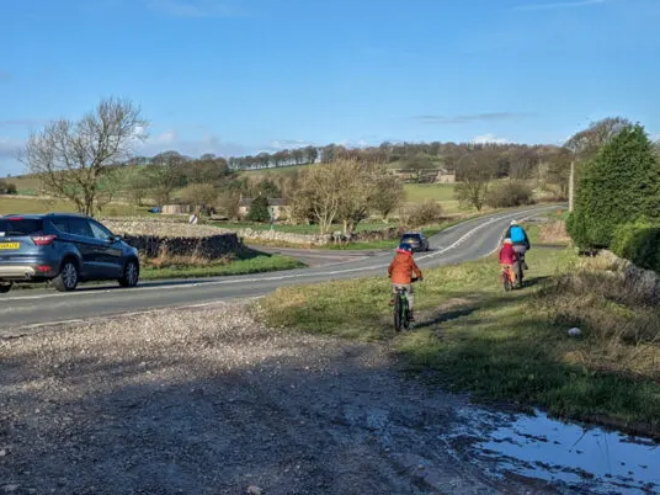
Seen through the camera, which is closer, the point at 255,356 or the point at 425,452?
the point at 425,452

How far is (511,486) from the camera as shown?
593cm

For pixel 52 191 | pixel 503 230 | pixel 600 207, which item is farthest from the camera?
pixel 503 230

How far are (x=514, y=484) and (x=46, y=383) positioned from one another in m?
4.83

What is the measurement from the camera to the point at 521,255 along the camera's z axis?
64.5 ft

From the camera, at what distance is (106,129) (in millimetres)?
47946

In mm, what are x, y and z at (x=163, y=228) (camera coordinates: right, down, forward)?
(-9601, -1115, 47835)

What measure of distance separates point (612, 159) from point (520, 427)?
2256cm

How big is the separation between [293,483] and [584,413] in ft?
11.7

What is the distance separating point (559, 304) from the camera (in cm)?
1362

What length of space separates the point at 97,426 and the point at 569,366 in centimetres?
543

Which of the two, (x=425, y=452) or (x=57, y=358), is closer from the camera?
(x=425, y=452)

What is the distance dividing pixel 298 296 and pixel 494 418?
9189 millimetres

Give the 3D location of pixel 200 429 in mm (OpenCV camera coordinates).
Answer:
(-1079, 1500, 7004)

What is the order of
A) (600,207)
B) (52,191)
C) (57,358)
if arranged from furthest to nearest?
(52,191) → (600,207) → (57,358)

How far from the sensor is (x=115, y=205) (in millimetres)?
71674

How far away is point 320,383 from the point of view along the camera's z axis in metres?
9.13

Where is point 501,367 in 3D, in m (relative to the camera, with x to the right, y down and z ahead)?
(1.99, 1.38, 9.84)

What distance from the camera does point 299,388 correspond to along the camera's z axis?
8.81 meters

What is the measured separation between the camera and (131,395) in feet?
26.5

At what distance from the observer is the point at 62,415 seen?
23.5ft

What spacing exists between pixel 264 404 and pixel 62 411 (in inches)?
72.5

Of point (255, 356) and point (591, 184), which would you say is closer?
point (255, 356)
